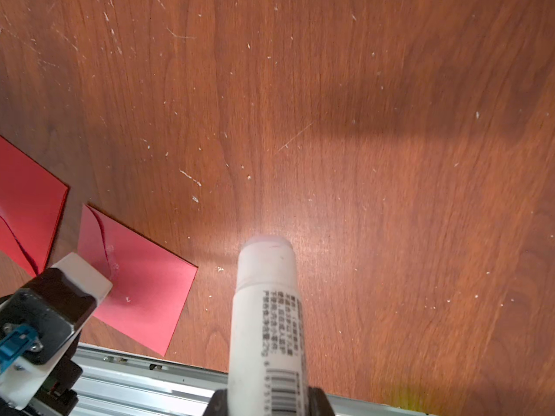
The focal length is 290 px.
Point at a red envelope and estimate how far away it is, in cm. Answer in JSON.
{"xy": [151, 277], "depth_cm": 25.1}
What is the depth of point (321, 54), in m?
0.164
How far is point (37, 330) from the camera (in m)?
0.154
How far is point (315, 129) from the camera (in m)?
0.179
